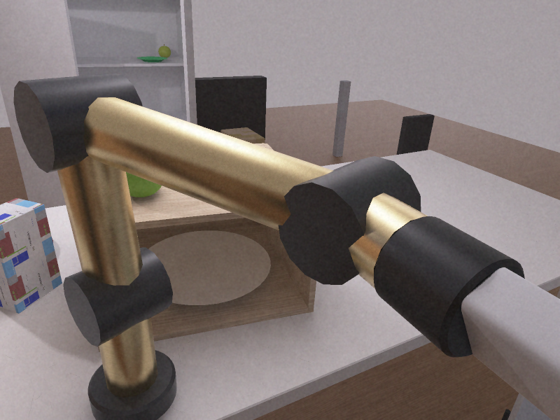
Prompt: Is the plate at (212, 266) less than 60 centimetres out from the lens?
1: Yes 2: No
Response: 2

Prompt: The point at (484, 341) is how far from the point at (554, 273)?
1: 114.0 centimetres 2: 231.8 centimetres 3: 79.9 centimetres 4: 162.5 centimetres
Response: 3

Prompt: Tell me how far it is between the point at (274, 258) and the plate at (212, 266).
1: 22.3 centimetres 2: 39.1 centimetres 3: 12.7 centimetres 4: 68.4 centimetres
Response: 3

Prompt: Find the depth of the point at (484, 341).
1: 22.0 centimetres 2: 11.7 centimetres 3: 6.3 centimetres 4: 3.3 centimetres
Response: 1

Prompt: Which is further into the scene, the point at (248, 299) or the point at (167, 409)?
1: the point at (167, 409) 2: the point at (248, 299)
Response: 2

